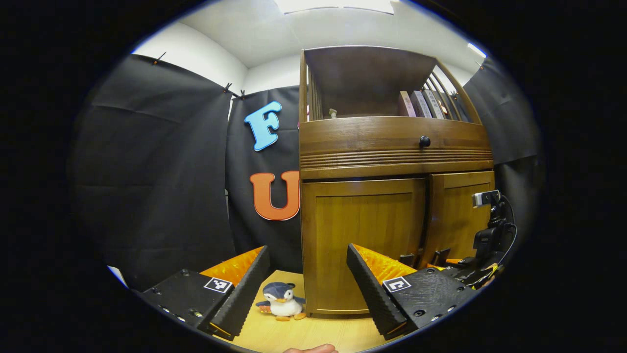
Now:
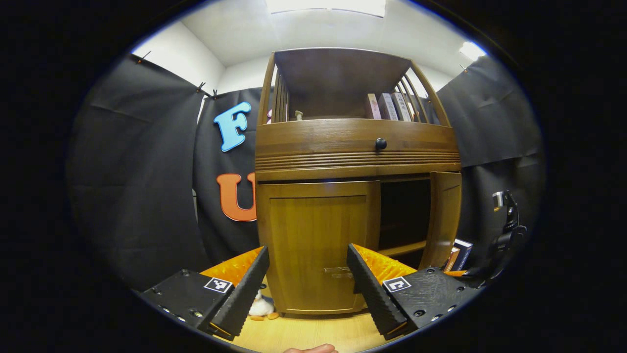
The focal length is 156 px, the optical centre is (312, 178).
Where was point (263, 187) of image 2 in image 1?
[309, 185]
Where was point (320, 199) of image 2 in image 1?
[367, 197]
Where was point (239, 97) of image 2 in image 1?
[268, 97]
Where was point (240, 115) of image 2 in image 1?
[271, 115]
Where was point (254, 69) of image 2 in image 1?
[279, 70]
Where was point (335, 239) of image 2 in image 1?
[380, 237]
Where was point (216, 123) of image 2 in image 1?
[247, 123]
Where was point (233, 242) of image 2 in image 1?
[264, 241]
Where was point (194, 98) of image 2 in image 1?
[222, 99]
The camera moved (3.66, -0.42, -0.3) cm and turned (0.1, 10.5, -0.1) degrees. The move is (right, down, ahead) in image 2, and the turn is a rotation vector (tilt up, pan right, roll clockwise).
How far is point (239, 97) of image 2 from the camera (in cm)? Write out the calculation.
In image 1: (268, 97)
Lens distortion: too large to triangulate
Depth by eye: about 81.3 cm
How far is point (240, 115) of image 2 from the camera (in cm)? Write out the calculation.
In image 1: (271, 115)
Lens distortion: too large to triangulate
Depth by eye: about 78.3 cm
